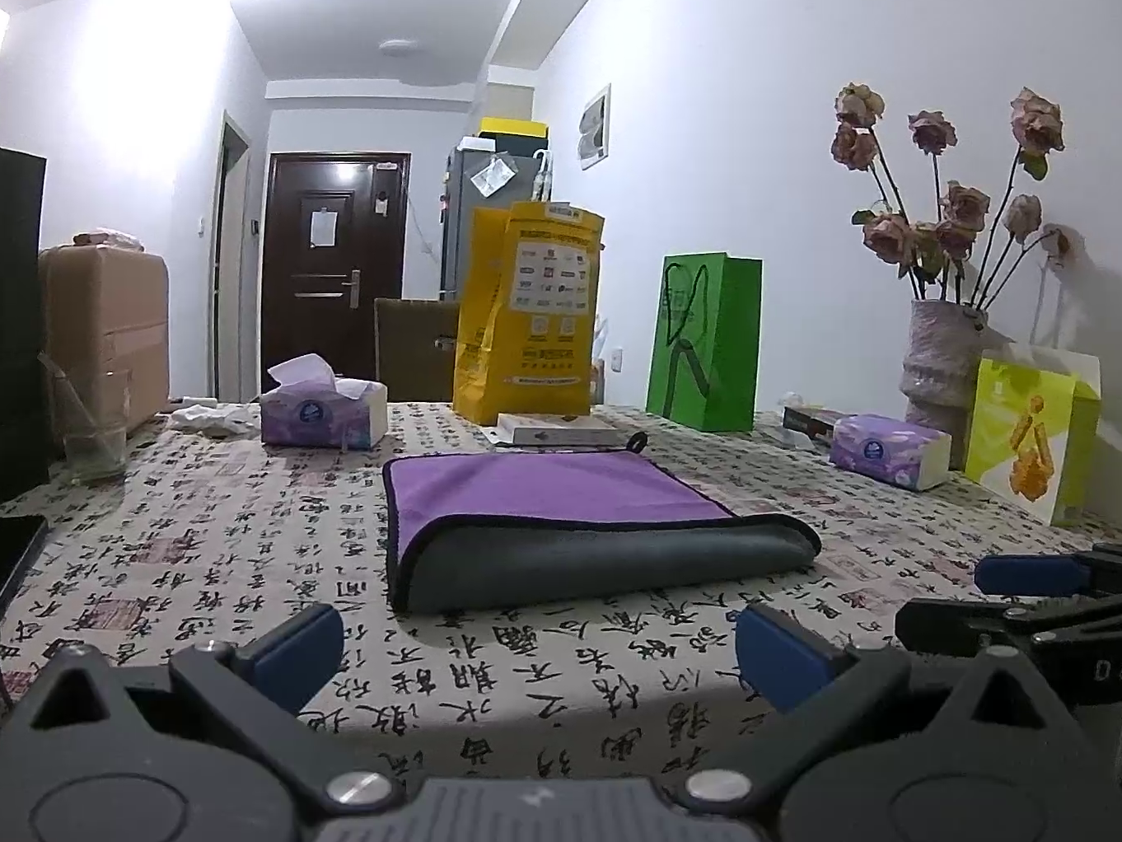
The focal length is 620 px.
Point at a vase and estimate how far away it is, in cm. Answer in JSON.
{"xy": [949, 334], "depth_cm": 70.2}
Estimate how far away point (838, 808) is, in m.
0.05
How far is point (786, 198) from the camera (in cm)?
126.4
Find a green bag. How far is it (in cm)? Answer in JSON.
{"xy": [707, 334], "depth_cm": 87.0}
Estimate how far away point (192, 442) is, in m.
0.64
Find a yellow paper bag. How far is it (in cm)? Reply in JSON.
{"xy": [524, 353], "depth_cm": 80.6}
